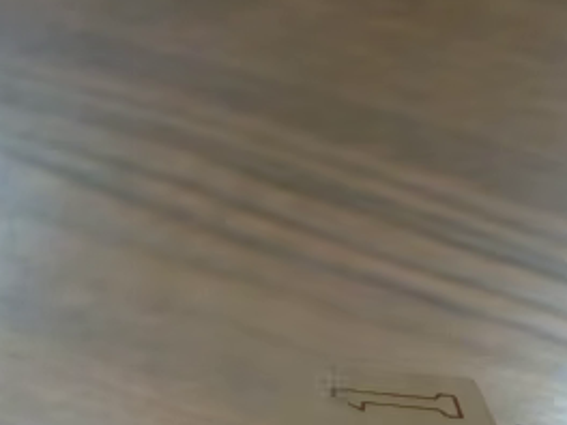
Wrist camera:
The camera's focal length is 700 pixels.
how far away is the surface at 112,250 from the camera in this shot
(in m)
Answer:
0.219 m
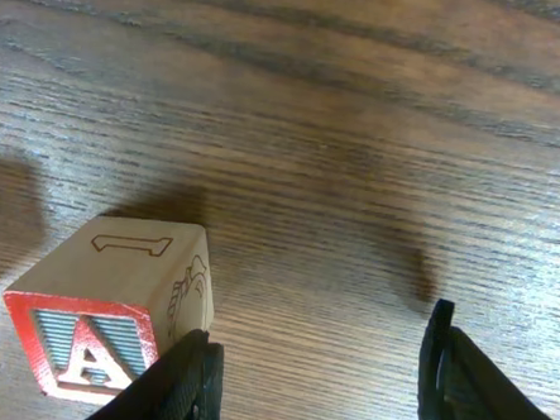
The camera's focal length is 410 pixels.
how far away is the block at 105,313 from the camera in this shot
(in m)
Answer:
0.082 m
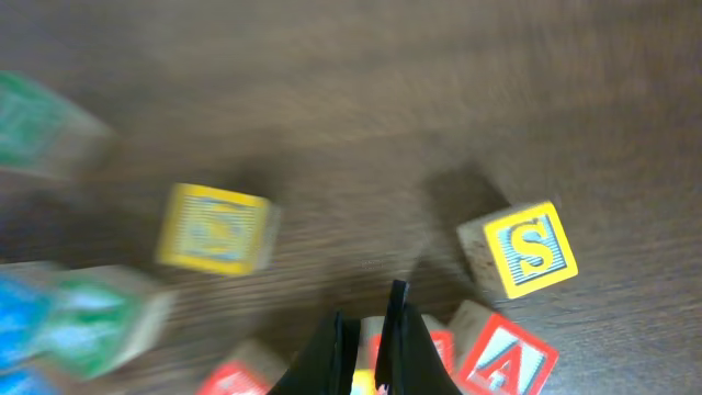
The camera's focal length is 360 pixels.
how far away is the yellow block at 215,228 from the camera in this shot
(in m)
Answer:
0.133 m
